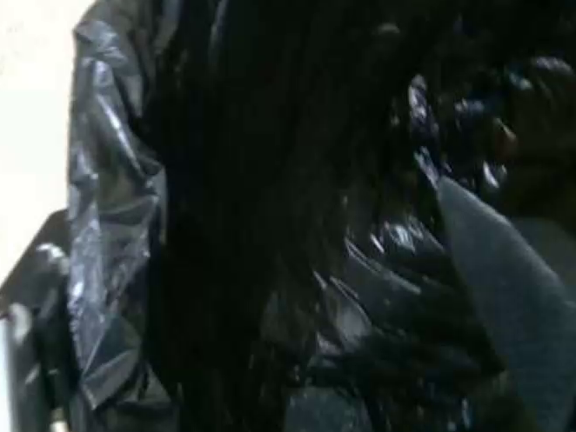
Could you estimate how far the spot at <27, 203> is from the camera? (Unit: meters) Roughly is fine.
0.30
Measure how far the spot at <47, 143> and the spot at <27, 93> are from each other. (Unit: meters) Roughly is fine.
0.04
the depth at the spot at <1, 56>? (Unit: meters) Roughly is fine.
0.33
